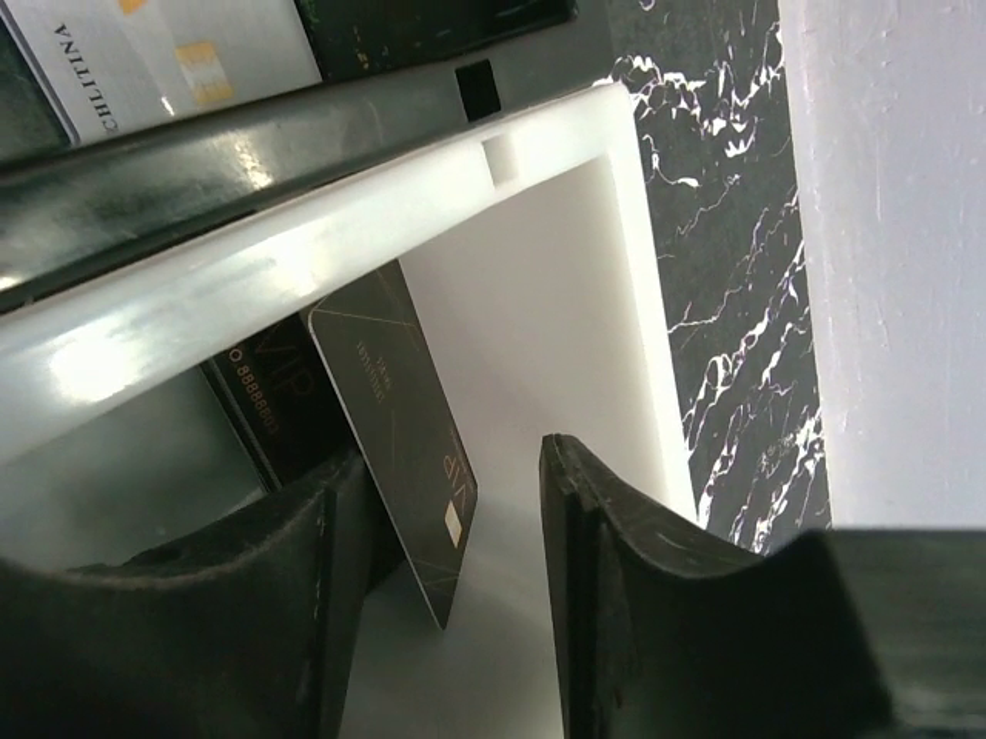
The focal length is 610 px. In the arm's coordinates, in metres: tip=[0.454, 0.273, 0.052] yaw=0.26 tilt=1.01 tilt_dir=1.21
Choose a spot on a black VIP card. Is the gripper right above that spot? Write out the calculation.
Black VIP card: at (364, 327)
Spot straight below the gripper: (434, 436)
Gap right in the picture ≈ -0.025 m
Gap up in the picture ≈ 0.029 m
Picture right, in the arm's axes = (cos(yaw), sin(yaw)) = (cos(0.26), sin(0.26)) = (0.966, 0.257)
Picture up, in the arm's axes = (-sin(yaw), cos(yaw)) = (-0.257, 0.966)
Move = gap right * picture right + gap up * picture up = -0.025 * (0.966, 0.257) + 0.029 * (-0.257, 0.966) = (-0.032, 0.022) m
New position = tip + move = (0.454, 0.273) + (-0.032, 0.022) = (0.422, 0.295) m
Length of the move = sqrt((-0.032)^2 + 0.022^2) = 0.039 m
Lined up (within 0.02 m)? 0.039 >= 0.02, so no
